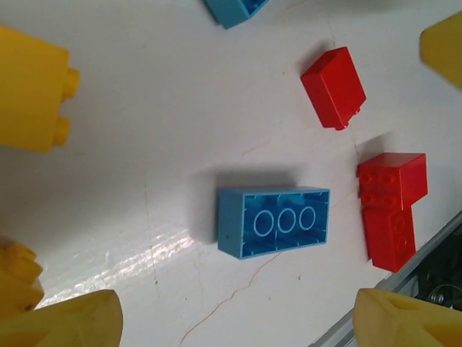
Q1. In the picture, does the upturned blue lego at pixel (275, 221) sit to the left or to the right of the jaws of the gripper?
A1. Right

Q2. Along the horizontal axis of the image, is the red L-shaped lego at pixel (392, 204) left or right of the upturned blue lego at pixel (275, 221)?
A2. Right

Q3. Moving the gripper 100 mm ahead, are its fingertips carried past the upturned blue lego at pixel (275, 221)? Write 1 for yes and 0 for no.
A3. 1

